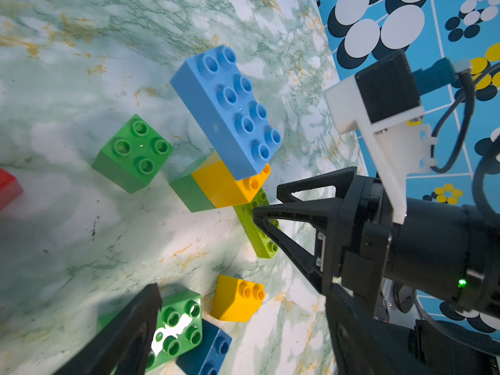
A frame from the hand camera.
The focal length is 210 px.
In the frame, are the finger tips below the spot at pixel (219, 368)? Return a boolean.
false
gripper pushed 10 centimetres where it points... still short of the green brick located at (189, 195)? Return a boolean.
false
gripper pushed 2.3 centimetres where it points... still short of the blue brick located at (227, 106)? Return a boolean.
true
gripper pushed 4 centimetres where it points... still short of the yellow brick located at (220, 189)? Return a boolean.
true
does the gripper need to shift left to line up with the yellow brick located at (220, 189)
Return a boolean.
true
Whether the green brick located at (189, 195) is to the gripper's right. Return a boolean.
false
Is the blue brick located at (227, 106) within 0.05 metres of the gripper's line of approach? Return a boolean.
false
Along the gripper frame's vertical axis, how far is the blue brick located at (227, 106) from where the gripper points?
7.0 centimetres up
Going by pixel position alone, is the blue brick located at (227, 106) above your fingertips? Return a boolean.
true
